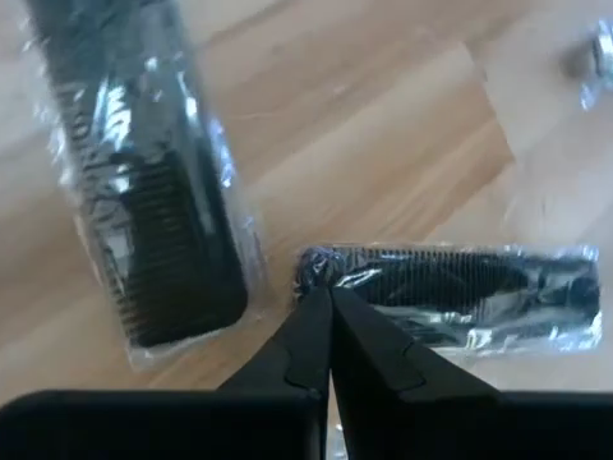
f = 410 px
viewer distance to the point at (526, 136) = 11.9 cm
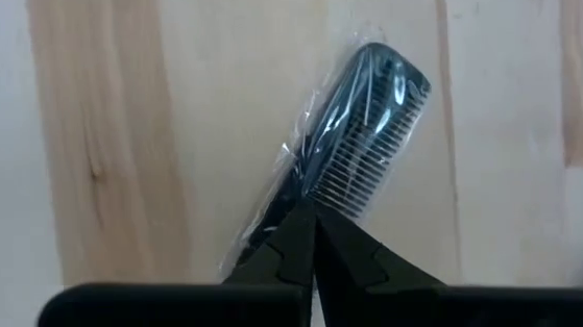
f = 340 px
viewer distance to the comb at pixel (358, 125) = 8.9 cm
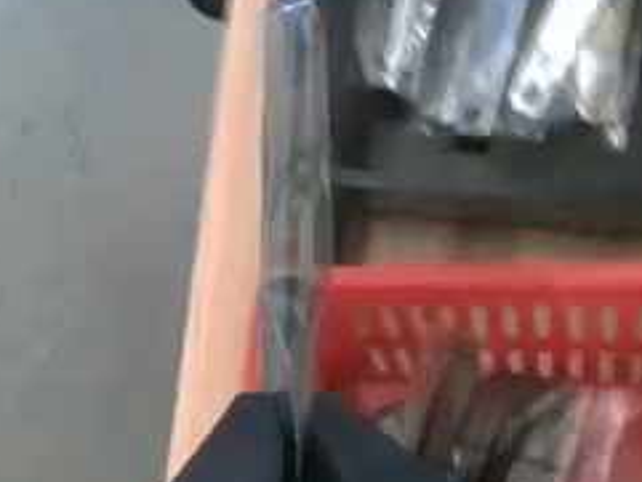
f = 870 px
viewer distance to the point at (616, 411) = 20.5 cm
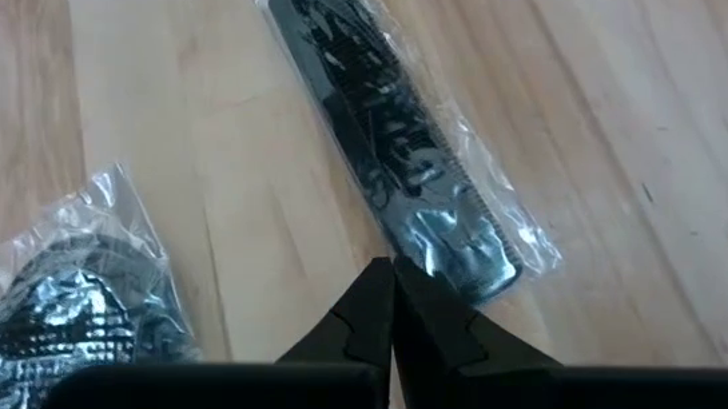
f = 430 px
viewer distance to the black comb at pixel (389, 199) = 12.8 cm
